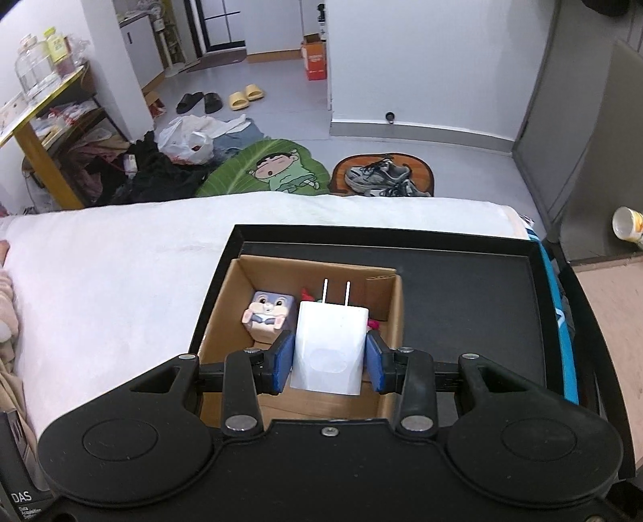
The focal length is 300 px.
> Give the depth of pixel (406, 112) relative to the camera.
About 120.7 cm from the camera.
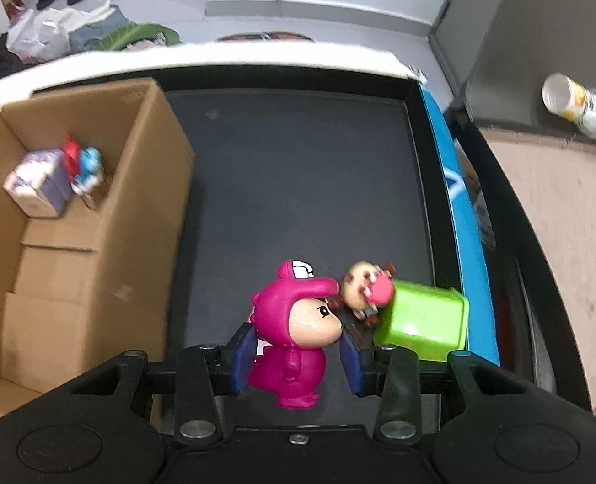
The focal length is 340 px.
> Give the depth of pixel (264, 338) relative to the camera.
About 13.2 cm from the camera.
